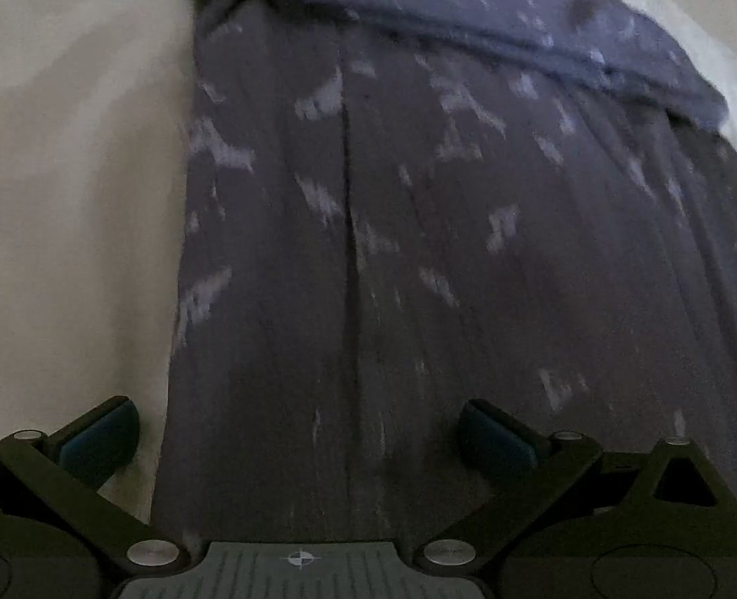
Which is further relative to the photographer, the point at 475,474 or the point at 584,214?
the point at 584,214

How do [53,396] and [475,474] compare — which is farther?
[475,474]

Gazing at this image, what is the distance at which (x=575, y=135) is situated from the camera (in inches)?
9.83

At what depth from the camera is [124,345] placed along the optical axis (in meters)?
0.13

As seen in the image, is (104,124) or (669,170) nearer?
(104,124)

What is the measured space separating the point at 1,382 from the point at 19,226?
5.4 cm

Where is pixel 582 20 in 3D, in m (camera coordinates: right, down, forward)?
(0.193, -0.235, 0.357)

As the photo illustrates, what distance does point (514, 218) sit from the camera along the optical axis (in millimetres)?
196

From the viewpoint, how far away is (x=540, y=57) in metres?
0.28

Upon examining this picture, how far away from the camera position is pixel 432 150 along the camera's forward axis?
0.20m

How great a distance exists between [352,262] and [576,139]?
6.42 inches

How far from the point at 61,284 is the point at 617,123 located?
0.31 meters

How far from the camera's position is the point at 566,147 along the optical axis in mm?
238

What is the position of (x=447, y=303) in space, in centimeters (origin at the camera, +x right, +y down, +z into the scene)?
(2.6, 0.1, 16.7)

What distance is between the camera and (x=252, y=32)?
210 mm

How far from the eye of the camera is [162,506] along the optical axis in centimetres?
11.2

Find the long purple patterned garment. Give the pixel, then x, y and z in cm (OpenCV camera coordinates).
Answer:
(439, 217), at (2.7, -3.0, 18.4)

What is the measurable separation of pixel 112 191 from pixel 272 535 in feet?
0.40
